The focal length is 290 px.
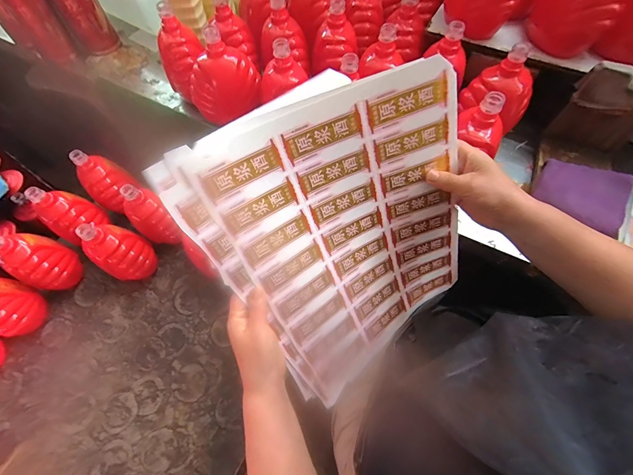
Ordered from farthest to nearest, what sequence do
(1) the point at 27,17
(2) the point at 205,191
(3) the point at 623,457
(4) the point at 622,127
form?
(1) the point at 27,17 > (4) the point at 622,127 > (2) the point at 205,191 > (3) the point at 623,457

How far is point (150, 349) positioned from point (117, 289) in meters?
0.164

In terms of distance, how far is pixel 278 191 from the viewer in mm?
358

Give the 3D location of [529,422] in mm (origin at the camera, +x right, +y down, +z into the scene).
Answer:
(145, 127, 200)

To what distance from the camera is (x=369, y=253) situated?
1.494 ft

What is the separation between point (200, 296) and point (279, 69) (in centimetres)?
48.1

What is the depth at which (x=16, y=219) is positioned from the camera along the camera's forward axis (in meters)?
0.681

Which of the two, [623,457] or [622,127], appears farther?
[622,127]

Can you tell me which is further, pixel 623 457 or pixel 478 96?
pixel 478 96

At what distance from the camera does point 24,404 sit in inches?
22.29

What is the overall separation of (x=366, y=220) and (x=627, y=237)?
43.7cm

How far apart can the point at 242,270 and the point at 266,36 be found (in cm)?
49.4

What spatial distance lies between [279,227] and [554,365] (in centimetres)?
30.1

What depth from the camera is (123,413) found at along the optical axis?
1.814ft

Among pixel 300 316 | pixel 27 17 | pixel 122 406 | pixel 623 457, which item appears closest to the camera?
pixel 623 457

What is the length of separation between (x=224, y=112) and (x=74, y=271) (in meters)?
0.473

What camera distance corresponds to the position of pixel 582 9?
0.431 meters

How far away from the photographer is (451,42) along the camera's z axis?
0.485m

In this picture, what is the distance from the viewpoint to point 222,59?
0.506m

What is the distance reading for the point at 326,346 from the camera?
457 millimetres

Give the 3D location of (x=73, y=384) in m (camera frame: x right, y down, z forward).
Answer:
(-0.483, 0.292, 0.575)

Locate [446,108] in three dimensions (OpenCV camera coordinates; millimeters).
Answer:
(152, -151, 345)

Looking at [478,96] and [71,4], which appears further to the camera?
[71,4]
